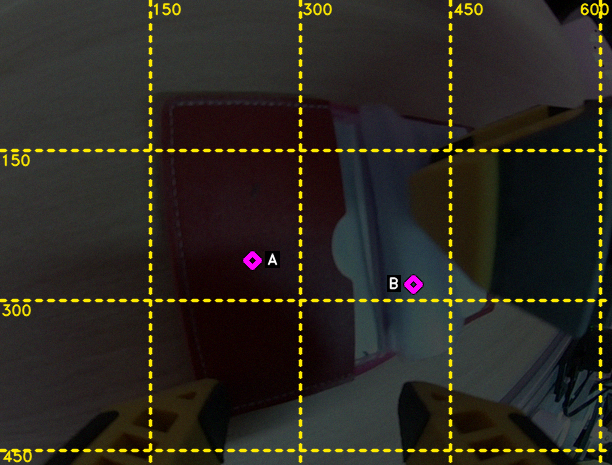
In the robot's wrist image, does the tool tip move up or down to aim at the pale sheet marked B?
The gripper should go up.
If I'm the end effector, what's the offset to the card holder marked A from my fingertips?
1.9 centimetres left, 3.4 centimetres up and 2.5 centimetres forward in the hand's frame.
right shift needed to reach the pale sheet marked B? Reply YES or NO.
YES
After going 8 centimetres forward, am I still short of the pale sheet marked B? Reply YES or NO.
NO
